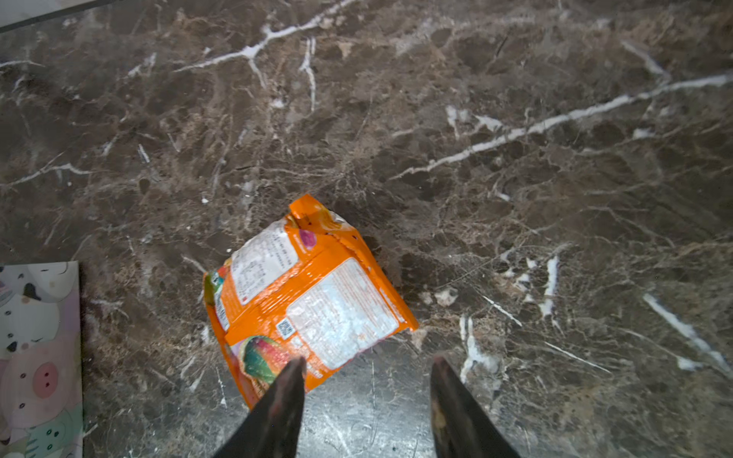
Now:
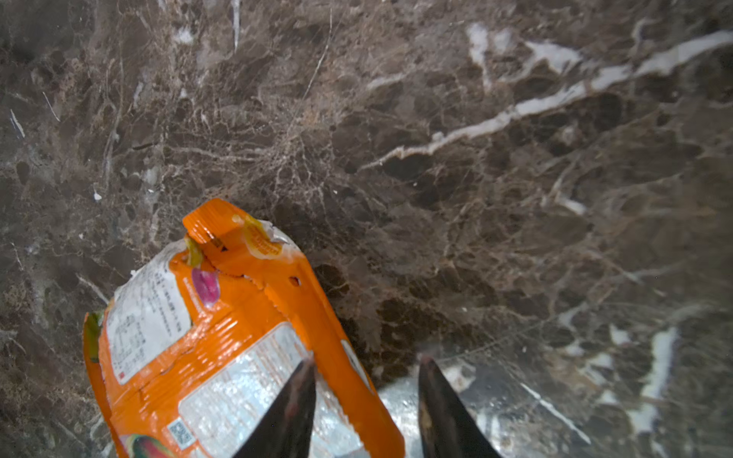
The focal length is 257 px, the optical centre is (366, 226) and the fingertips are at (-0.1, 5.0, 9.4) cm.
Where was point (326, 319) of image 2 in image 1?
[374, 258]
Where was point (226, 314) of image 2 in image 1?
[319, 252]
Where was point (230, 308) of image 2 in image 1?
[322, 249]
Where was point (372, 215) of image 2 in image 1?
[395, 205]
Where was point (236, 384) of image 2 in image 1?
[324, 292]
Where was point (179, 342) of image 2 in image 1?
[289, 271]
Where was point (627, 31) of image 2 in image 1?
[522, 112]
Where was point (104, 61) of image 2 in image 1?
[218, 115]
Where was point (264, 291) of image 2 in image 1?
[340, 240]
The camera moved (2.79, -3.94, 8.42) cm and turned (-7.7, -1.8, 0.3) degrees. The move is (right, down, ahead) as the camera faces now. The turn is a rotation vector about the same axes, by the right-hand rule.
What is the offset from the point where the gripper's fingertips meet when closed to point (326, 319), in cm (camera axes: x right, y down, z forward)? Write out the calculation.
Match in image 1: (374, 258)
Lens distortion: small
With the camera's turn undone = (374, 258) rotated by (7.7, 1.8, -0.3) degrees = (382, 223)
Shift in y = 223 - 319 = -96 px
Pixels from centre = 223 - 226 = -3 px
Depth = (focal length × move down - pixels from centre × move ahead) / shift = (257 × (-3.94) - (-3) × 8.42) / (-96) = (-1012.58 - (-25.26)) / (-96) = -987.32 / (-96) = 10.3 cm
Right of the camera ≈ -1.6 cm
Down from the camera ≈ 3.5 cm
Offset = (right, down, depth) - fingertips = (-1.6, 3.5, 10.3) - (-0.1, 5.0, 9.4) = (-1.5, -1.5, 0.9) cm
Would closing now pinch that exact spot? maybe
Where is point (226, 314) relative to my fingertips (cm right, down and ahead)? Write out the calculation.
Match in image 1: (319, 252)
Lens distortion: small
With the camera's turn undone = (319, 252) rotated by (7.7, 1.8, -0.3) degrees = (328, 218)
Shift in x = 328 - 226 = 102 px
Pixels from centre = 328 - 366 = -38 px
Depth = (focal length × move right - pixels from centre × move ahead) / shift = (257 × 2.79 - (-38) × 8.42) / 102 = (717.03 - (-319.96)) / 102 = 1036.99 / 102 = 10.2 cm
Right of the camera ≈ -5.6 cm
Down from the camera ≈ 3.3 cm
Offset = (right, down, depth) - fingertips = (-5.6, 3.3, 10.2) - (-0.1, 5.0, 9.4) = (-5.5, -1.7, 0.8) cm
Would closing now pinch that exact spot? no
